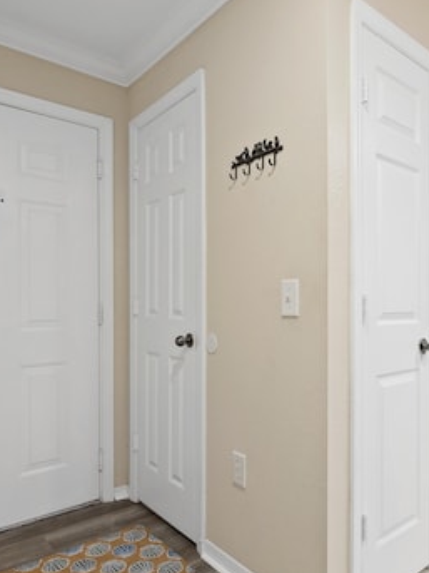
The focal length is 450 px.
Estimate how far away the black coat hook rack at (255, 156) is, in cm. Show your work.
Edges: (230, 167), (283, 149)
Physical size ≈ 20.9 cm
Apparent size = √((283 - 230)² + (167 - 149)²) = 56 px
Depth = focal length · physical size / apparent size = 450 · 20.9 / 56 = 167.9 cm
